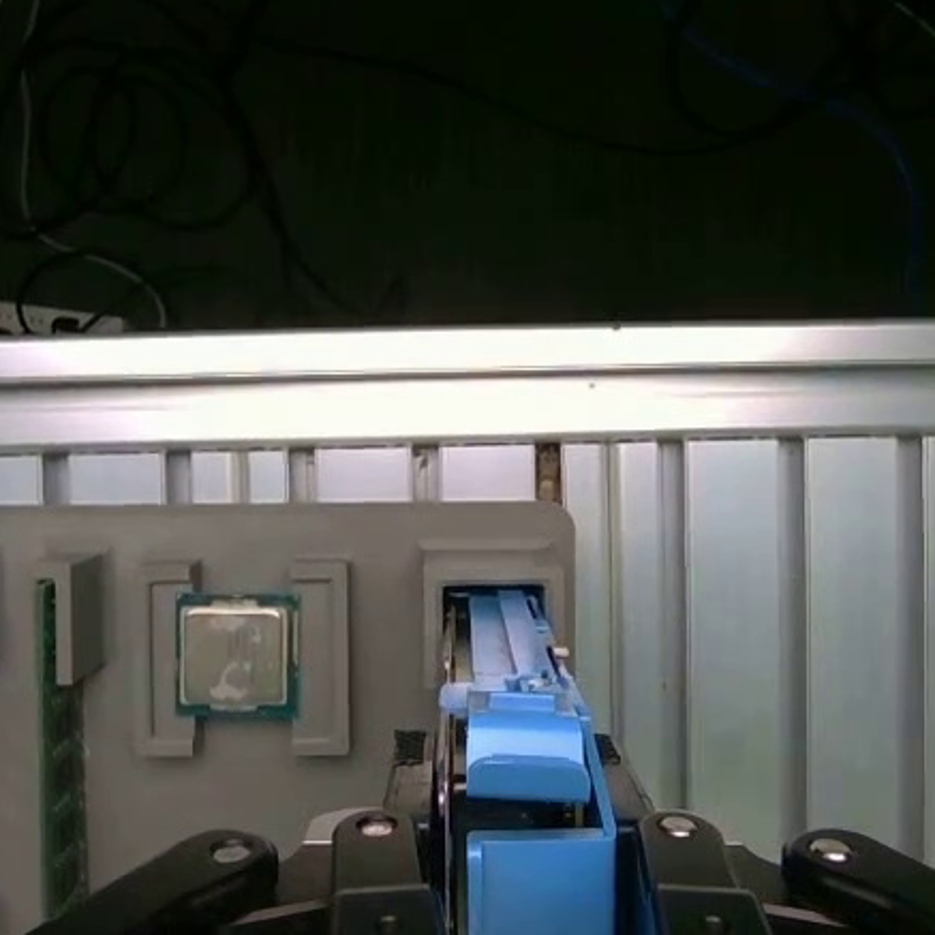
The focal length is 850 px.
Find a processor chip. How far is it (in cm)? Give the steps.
Location: (236, 642)
Edge pixels: (237, 598), (237, 715)
Apparent size = 715 - 598 = 117 px
Real size ≈ 3.6 cm
Distance = focal length × real size / apparent size = 850 × 3.6 / 117 = 26.2 cm
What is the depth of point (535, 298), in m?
1.109
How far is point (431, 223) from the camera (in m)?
1.105
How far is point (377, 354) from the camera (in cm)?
27.4
